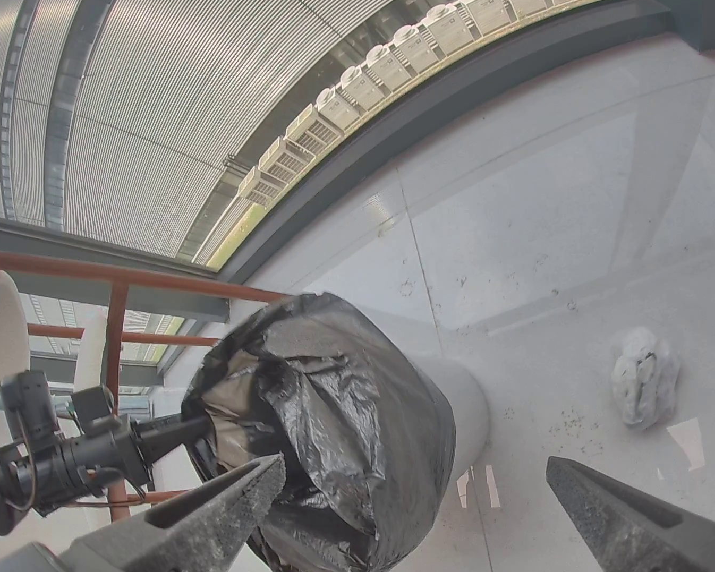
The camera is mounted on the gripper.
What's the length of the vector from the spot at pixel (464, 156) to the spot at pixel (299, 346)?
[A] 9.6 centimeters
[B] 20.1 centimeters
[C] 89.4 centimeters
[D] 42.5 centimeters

[D] 42.5 centimeters

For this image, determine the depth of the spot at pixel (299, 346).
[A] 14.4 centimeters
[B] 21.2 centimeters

[B] 21.2 centimeters

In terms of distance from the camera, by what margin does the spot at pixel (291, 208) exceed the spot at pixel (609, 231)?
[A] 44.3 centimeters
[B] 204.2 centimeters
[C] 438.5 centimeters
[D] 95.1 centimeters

[A] 44.3 centimeters

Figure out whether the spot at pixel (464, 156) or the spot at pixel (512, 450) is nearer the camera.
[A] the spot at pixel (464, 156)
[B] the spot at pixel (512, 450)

[B] the spot at pixel (512, 450)

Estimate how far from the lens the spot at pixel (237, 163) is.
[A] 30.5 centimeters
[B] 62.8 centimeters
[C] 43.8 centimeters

[B] 62.8 centimeters

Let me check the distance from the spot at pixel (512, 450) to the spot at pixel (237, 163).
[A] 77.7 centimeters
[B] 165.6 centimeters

[A] 77.7 centimeters

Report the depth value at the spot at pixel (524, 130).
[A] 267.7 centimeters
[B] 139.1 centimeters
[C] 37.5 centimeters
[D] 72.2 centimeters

[C] 37.5 centimeters

